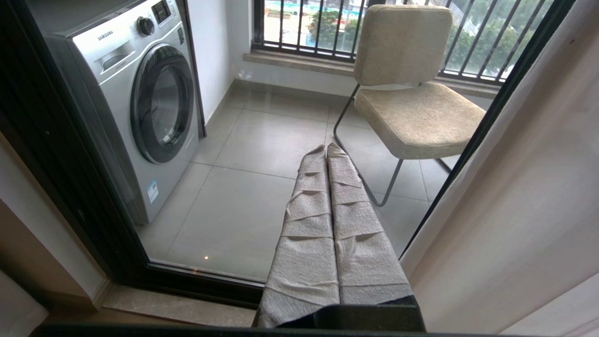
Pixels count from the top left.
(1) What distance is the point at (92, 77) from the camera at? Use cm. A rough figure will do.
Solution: 82 cm.
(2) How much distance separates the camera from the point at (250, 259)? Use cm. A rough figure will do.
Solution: 126 cm.
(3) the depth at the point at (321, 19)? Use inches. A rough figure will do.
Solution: 73 in.
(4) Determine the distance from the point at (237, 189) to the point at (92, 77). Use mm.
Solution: 800 mm.
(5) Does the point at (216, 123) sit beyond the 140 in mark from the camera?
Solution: No.
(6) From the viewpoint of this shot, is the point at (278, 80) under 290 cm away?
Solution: Yes.
